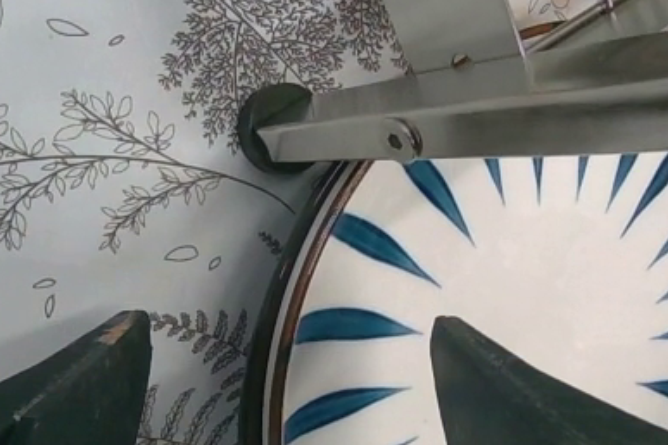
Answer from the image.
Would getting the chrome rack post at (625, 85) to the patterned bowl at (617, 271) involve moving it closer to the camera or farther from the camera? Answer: farther
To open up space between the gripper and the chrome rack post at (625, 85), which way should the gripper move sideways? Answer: left
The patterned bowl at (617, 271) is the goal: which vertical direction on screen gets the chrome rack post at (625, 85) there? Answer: down
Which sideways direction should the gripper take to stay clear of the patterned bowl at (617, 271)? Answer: left
